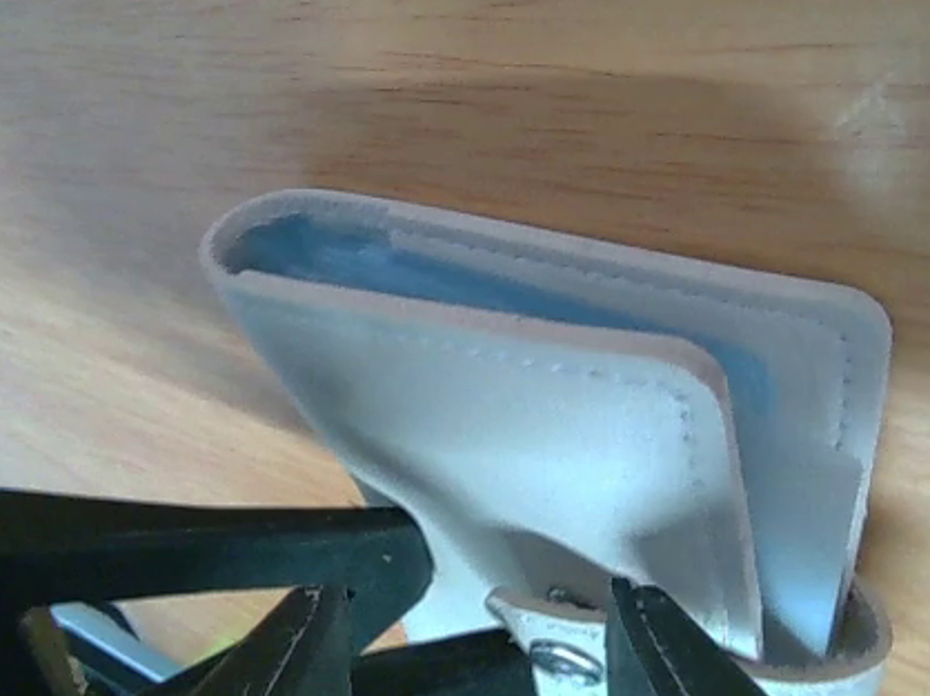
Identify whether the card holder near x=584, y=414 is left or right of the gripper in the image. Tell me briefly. The card holder near x=584, y=414 lies to the gripper's right.
